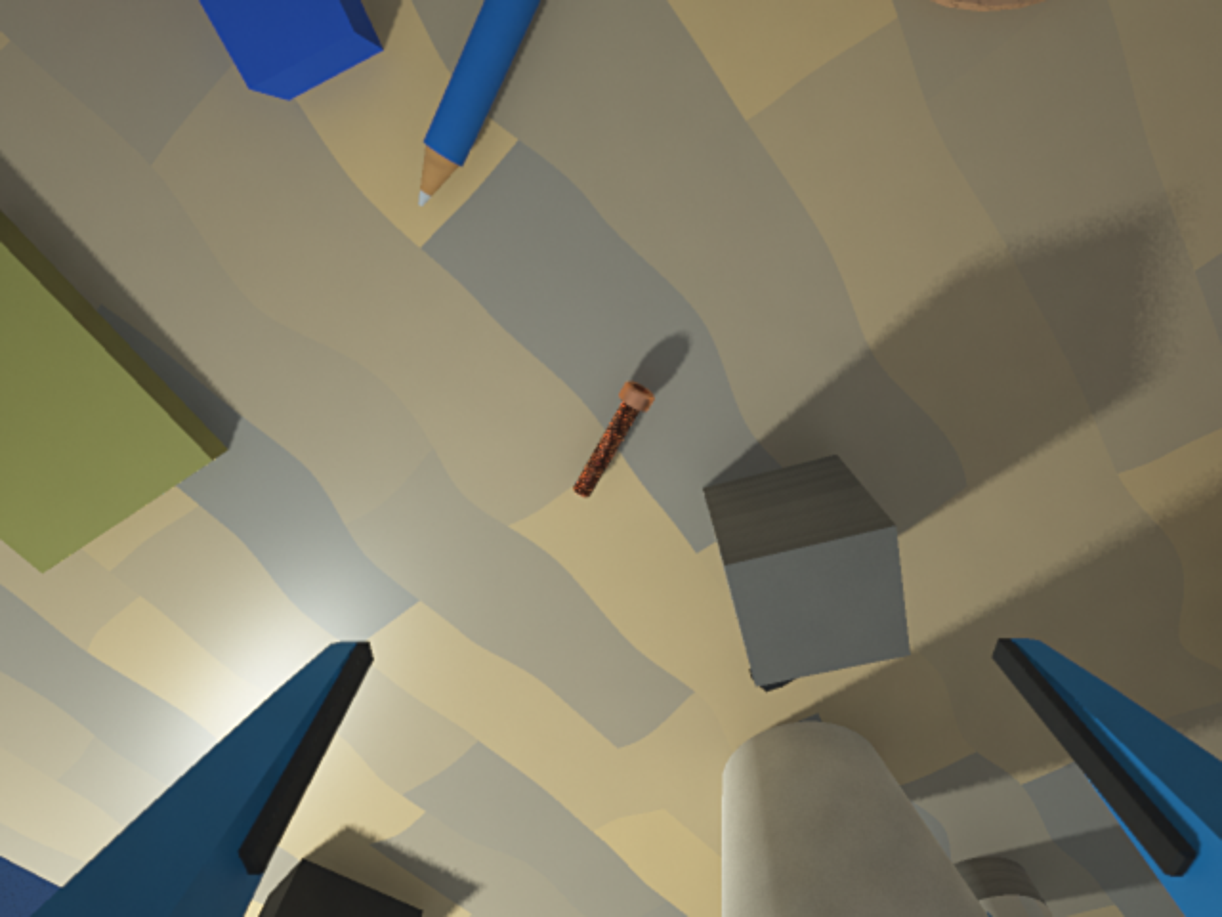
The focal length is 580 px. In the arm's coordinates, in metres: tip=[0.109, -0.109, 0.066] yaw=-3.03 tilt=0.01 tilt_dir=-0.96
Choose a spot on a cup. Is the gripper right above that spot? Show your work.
Cup: pixel (827, 833)
Going straight down, the gripper lands at: (655, 454)
Gap right in the image ≈ 0.050 m
Gap up in the image ≈ -0.102 m
Image right, in the arm's axes = (cos(yaw), sin(yaw)) = (cos(-3.03), sin(-3.03)) = (-0.994, -0.111)
Image up, in the arm's axes = (-sin(yaw), cos(yaw)) = (0.111, -0.994)
Move = gap right × image right + gap up × image up = 0.050 × (-0.994, -0.111) + (-0.102) × (0.111, -0.994) = (-0.061, 0.096) m
New position = tip + move = (0.109, -0.109) + (-0.061, 0.096) = (0.048, -0.013) m
Distance to move = √((-0.061)² + 0.096²) = 0.114 m
Lined up (within 0.02 m)? 0.114 ≥ 0.02, so no
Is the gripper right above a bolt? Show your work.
Bolt: pixel (611, 438)
Going straight down, the gripper lands at: (655, 454)
Gap right in the image ≈ -0.012 m
Gap up in the image ≈ 0.008 m
Image right, in the arm's axes = (cos(yaw), sin(yaw)) = (cos(-3.03), sin(-3.03)) = (-0.994, -0.111)
Image up, in the arm's axes = (-sin(yaw), cos(yaw)) = (0.111, -0.994)
Move = gap right × image right + gap up × image up = -0.012 × (-0.994, -0.111) + 0.008 × (0.111, -0.994) = (0.013, -0.007) m
New position = tip + move = (0.109, -0.109) + (0.013, -0.007) = (0.122, -0.116) m
Distance to move = √(0.013² + (-0.007)²) = 0.015 m
Lined up (within 0.02 m)? 0.015 < 0.02, so yes
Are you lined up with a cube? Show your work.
Cube: pixel (810, 570)
Going straight down, the gripper lands at: (655, 454)
Gap right in the image ≈ 0.036 m
Gap up in the image ≈ -0.012 m
Image right, in the arm's axes = (cos(yaw), sin(yaw)) = (cos(-3.03), sin(-3.03)) = (-0.994, -0.111)
Image up, in the arm's axes = (-sin(yaw), cos(yaw)) = (0.111, -0.994)
Move = gap right × image right + gap up × image up = 0.036 × (-0.994, -0.111) + (-0.012) × (0.111, -0.994) = (-0.037, 0.008) m
New position = tip + move = (0.109, -0.109) + (-0.037, 0.008) = (0.072, -0.101) m
Distance to move = √((-0.037)² + 0.008²) = 0.038 m
Lined up (within 0.02 m)? 0.038 ≥ 0.02, so no
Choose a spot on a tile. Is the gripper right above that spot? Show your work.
Tile: pixel (77, 415)
Going straight down, the gripper lands at: (655, 454)
Gap right in the image ≈ -0.160 m
Gap up in the image ≈ 0.018 m
Image right, in the arm's axes = (cos(yaw), sin(yaw)) = (cos(-3.03), sin(-3.03)) = (-0.994, -0.111)
Image up, in the arm's axes = (-sin(yaw), cos(yaw)) = (0.111, -0.994)
Move = gap right × image right + gap up × image up = -0.160 × (-0.994, -0.111) + 0.018 × (0.111, -0.994) = (0.161, 0.000) m
New position = tip + move = (0.109, -0.109) + (0.161, 0.000) = (0.270, -0.109) m
Distance to move = √(0.161² + 0.000²) = 0.161 m
Lined up (within 0.02 m)? 0.161 ≥ 0.02, so no
